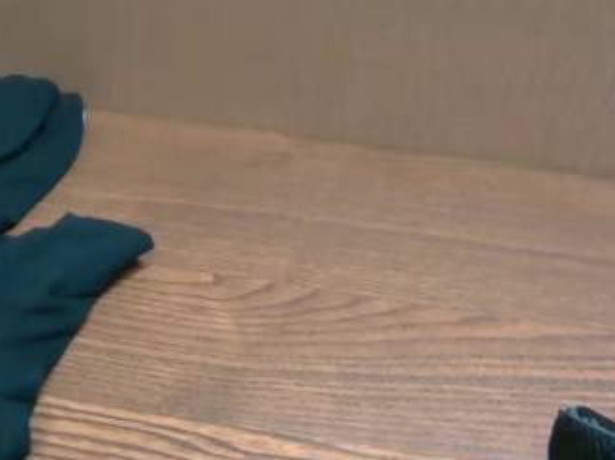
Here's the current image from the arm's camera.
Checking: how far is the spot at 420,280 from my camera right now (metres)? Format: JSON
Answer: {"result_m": 0.427}
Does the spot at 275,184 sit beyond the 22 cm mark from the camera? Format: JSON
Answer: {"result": true}
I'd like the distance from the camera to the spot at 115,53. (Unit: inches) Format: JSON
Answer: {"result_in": 22.7}
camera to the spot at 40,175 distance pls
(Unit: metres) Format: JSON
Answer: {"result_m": 0.474}
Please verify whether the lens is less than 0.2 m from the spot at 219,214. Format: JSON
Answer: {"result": false}
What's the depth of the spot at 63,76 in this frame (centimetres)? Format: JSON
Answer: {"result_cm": 59.6}
